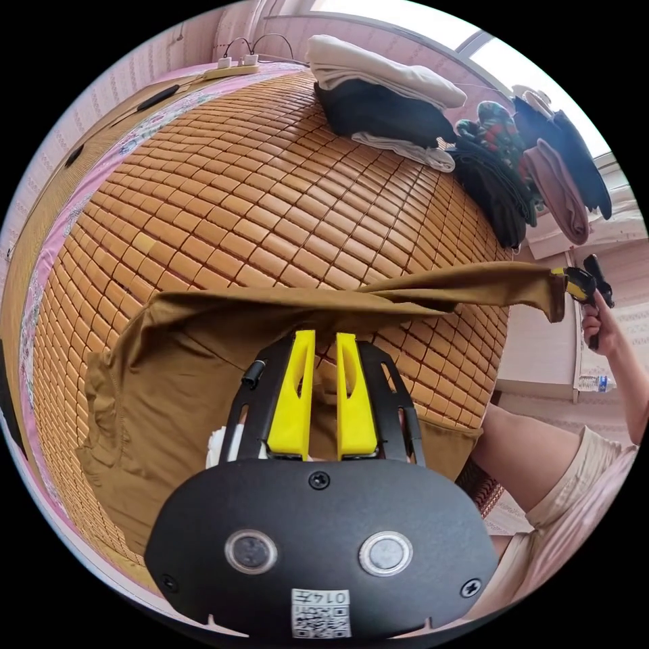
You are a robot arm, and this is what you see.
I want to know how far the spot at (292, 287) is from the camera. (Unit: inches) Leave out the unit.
7.7
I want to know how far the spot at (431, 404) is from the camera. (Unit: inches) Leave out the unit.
9.6
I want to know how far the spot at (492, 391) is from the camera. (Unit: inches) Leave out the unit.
11.7
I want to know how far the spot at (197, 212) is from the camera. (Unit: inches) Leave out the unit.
7.3
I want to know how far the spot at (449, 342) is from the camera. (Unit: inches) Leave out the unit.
10.4
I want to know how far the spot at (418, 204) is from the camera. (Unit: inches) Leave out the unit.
10.8
